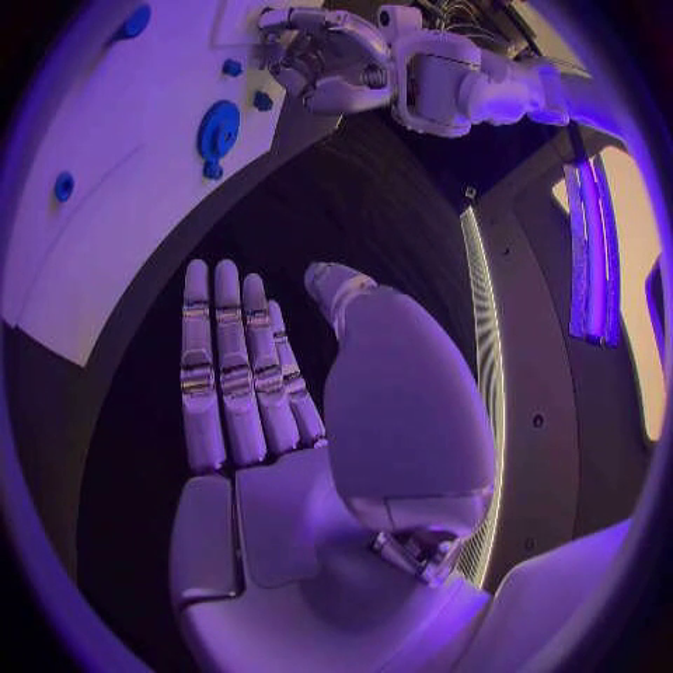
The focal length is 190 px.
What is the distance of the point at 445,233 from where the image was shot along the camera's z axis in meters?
1.547

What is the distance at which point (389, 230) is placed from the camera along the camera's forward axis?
3.525 feet

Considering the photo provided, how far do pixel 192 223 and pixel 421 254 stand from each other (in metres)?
1.327

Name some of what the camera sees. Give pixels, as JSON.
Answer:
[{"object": "disc", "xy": [216, 133]}]

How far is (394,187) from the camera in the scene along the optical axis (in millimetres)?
1310

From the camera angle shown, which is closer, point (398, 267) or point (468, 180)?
point (398, 267)

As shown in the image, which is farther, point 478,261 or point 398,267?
point 478,261

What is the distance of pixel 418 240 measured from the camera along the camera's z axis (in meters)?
1.231

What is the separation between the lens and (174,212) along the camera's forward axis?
15.9cm

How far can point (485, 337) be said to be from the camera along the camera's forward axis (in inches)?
47.51

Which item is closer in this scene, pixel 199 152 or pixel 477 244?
pixel 199 152

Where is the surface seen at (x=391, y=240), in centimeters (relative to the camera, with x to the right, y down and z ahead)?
(37.0, -46.6, 106.0)

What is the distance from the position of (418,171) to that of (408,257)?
1.410 m

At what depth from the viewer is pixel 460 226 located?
6.293ft

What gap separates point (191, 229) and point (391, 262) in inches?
38.45

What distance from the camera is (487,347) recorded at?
1.170 meters

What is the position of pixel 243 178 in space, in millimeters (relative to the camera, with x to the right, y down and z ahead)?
(-157, -226, 274)

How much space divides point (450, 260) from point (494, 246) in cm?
62.1
